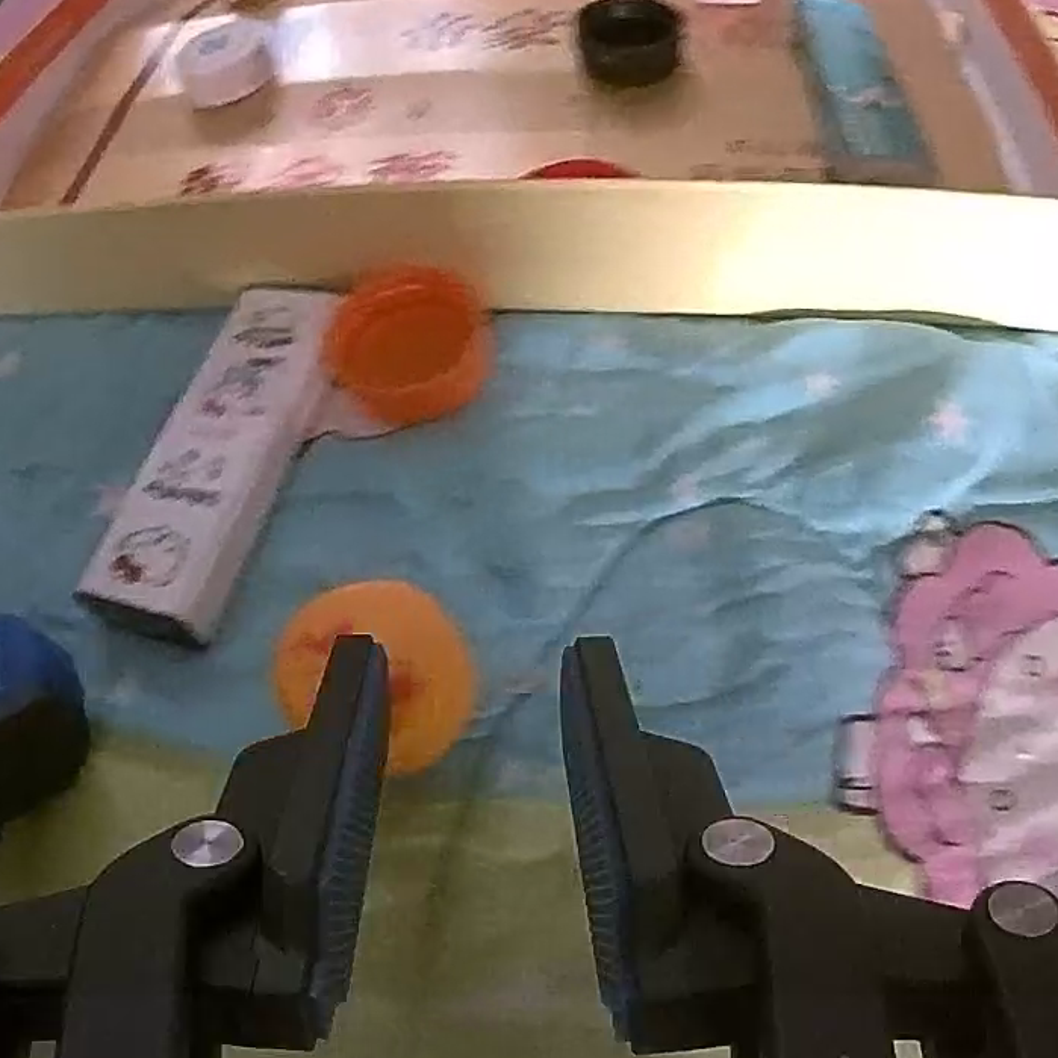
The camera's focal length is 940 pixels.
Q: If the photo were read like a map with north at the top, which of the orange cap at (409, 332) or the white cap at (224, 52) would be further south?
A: The orange cap
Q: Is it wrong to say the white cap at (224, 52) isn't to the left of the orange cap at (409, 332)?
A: Yes
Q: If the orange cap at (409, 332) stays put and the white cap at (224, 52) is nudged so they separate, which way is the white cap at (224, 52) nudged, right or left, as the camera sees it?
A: Left
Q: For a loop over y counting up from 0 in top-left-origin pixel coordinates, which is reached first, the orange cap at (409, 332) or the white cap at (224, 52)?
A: The white cap
